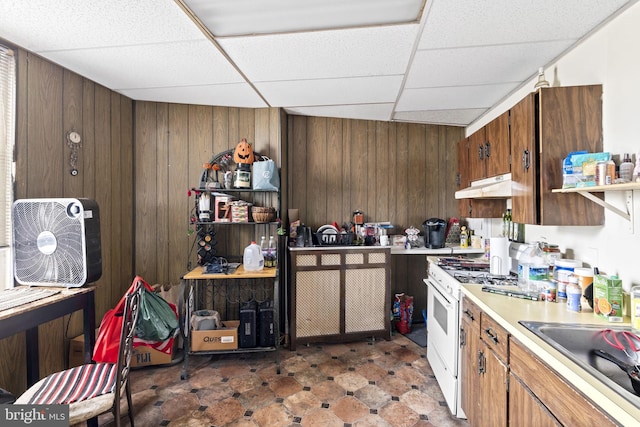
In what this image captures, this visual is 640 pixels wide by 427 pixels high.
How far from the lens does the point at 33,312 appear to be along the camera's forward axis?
1528 millimetres

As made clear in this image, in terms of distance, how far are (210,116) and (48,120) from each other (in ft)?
4.07

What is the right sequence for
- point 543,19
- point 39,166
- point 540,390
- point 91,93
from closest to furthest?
point 540,390, point 543,19, point 39,166, point 91,93

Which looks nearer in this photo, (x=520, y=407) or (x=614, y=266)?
(x=520, y=407)

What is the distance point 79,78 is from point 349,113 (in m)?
2.34

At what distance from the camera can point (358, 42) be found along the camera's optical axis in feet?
5.81

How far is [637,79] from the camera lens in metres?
1.39

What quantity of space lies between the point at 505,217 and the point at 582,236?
0.82 m

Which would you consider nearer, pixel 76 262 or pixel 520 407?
pixel 520 407

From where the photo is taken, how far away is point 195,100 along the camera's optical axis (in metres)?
2.80

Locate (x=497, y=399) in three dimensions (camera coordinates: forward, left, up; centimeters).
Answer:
(141, -83, -87)

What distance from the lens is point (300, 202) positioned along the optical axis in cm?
339

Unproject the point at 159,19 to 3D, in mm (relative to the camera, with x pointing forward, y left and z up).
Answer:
(1564, 838, 1013)

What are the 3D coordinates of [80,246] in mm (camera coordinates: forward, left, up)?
(1767, 1412, -195)

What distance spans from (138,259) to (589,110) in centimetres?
362

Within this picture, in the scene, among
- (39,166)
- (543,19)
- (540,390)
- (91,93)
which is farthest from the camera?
(91,93)

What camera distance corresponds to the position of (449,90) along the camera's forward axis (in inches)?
96.3

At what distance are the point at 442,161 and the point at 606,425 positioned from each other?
304cm

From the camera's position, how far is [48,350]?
2059 mm

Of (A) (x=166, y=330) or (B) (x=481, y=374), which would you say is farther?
(A) (x=166, y=330)

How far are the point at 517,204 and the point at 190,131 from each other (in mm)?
2850

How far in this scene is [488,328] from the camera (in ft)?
4.97

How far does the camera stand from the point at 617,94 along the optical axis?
1.50 meters
